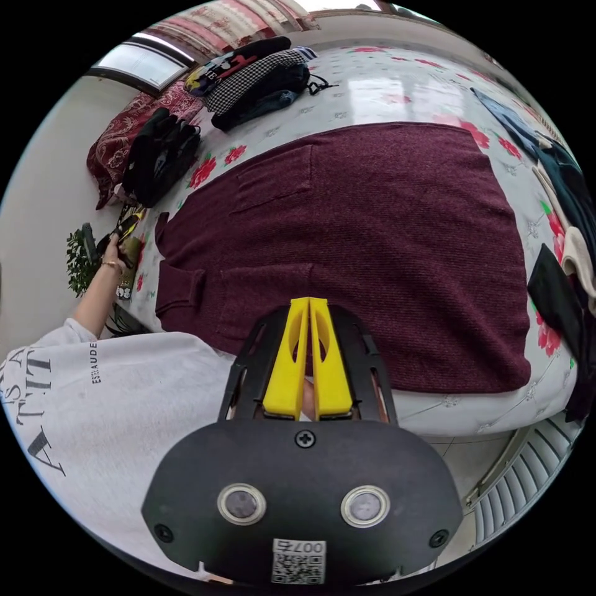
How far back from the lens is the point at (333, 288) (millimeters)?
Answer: Approximately 304 millimeters.
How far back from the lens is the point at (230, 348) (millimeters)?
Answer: Approximately 377 millimeters.
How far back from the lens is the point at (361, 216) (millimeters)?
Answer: Approximately 291 millimeters.
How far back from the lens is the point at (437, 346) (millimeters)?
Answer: Approximately 227 millimeters.
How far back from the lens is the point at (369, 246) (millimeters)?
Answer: Approximately 285 millimeters.
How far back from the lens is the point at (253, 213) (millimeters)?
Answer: Approximately 393 millimeters.
